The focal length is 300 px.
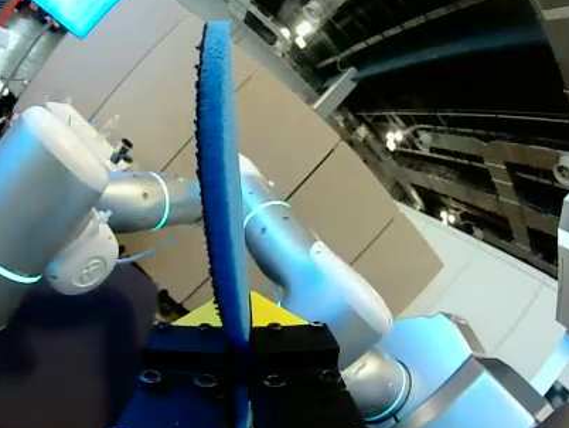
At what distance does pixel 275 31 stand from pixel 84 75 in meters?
6.595

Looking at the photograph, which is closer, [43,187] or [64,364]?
[43,187]

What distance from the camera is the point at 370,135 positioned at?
8.071 metres

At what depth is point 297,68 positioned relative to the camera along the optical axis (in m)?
7.696

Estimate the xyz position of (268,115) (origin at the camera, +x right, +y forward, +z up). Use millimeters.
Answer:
(-108, 2048, 697)

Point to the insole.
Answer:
(222, 200)

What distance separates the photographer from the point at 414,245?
2462mm

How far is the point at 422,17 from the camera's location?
440.8cm

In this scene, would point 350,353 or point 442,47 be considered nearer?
point 350,353

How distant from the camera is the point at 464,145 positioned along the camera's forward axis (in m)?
6.191

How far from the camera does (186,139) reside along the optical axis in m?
2.049

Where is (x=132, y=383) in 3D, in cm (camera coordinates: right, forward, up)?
(-34.0, 56.6, -41.9)

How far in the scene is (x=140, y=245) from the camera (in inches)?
83.48

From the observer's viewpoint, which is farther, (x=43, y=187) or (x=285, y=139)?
(x=285, y=139)

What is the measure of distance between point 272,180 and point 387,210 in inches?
38.04

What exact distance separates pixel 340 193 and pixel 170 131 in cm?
134.7

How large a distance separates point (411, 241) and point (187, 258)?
6.092 feet

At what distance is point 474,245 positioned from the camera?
2.628 meters
